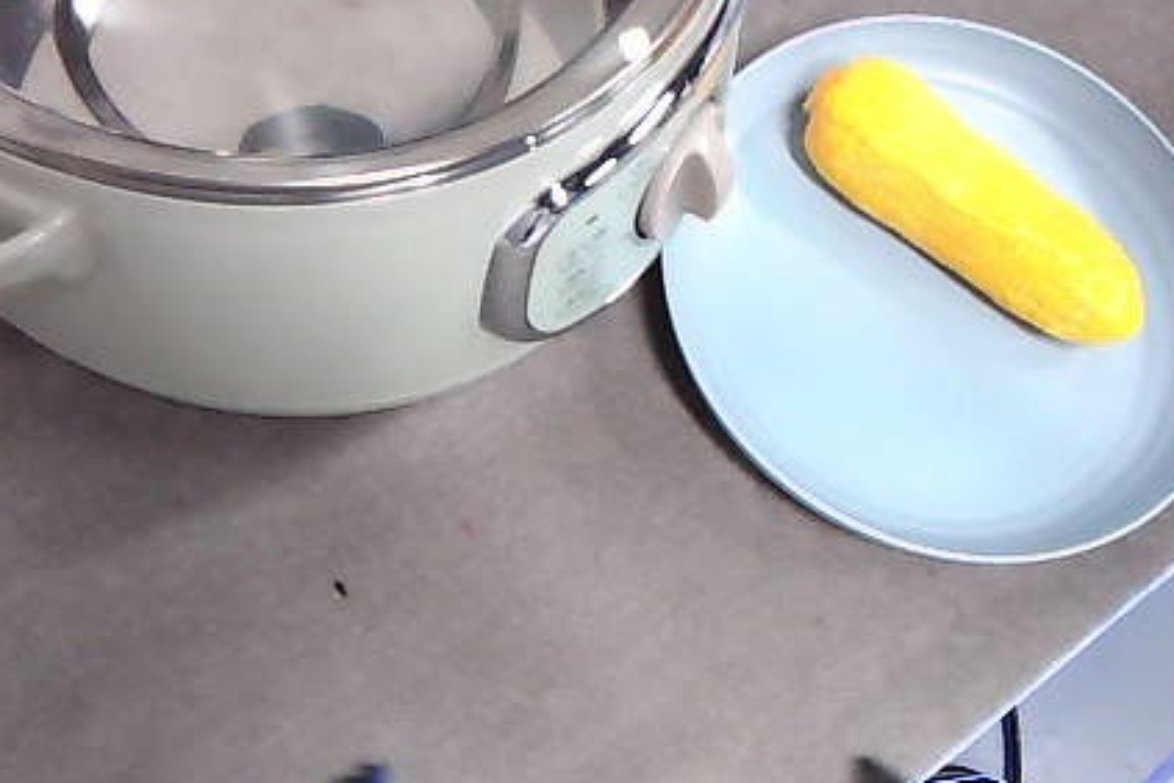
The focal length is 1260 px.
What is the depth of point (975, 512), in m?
0.408
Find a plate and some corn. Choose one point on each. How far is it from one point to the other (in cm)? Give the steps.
Plate: pixel (956, 434), depth ≈ 41.5 cm
Corn: pixel (886, 142), depth ≈ 41.7 cm
Offset across the image ≈ 9.9 cm
Depth offset = 41.7 − 41.5 = 0.2 cm
Straight-line distance = √(offset across the image² + depth offset²) = √(9.9² + 0.2²) = 9.9 cm
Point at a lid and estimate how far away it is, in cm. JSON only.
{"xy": [281, 40], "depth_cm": 40.6}
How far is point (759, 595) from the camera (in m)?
0.395
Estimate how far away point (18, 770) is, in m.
0.353
